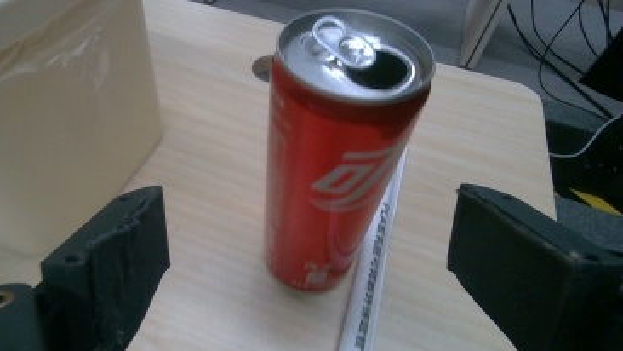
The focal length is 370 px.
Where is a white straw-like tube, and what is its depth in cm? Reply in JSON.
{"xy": [370, 271], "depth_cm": 22.5}
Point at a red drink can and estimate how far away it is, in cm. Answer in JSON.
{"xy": [341, 152], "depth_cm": 13.1}
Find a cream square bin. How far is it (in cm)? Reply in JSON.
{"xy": [17, 118], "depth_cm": 16.4}
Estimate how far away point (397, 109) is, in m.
0.121
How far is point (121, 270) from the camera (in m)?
0.073
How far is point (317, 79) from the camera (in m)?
0.120
